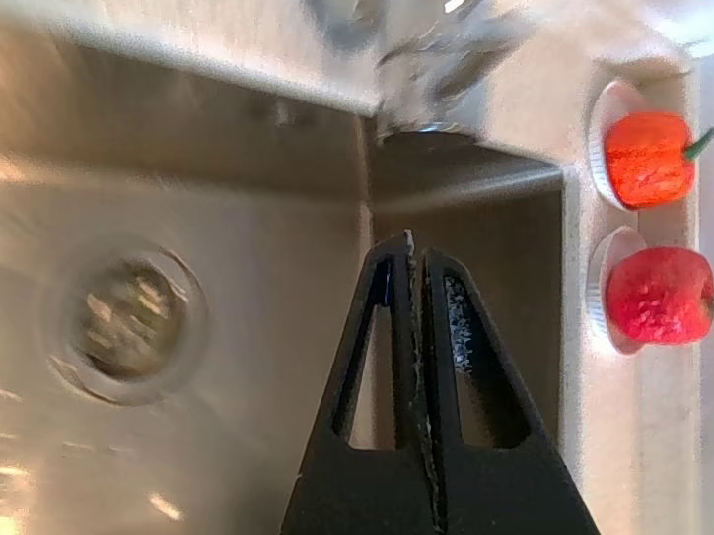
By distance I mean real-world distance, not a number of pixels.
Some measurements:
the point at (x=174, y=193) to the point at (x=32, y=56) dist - 25.3cm
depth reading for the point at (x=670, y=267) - 50.1cm
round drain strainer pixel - (x=128, y=320)
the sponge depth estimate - sponge not found
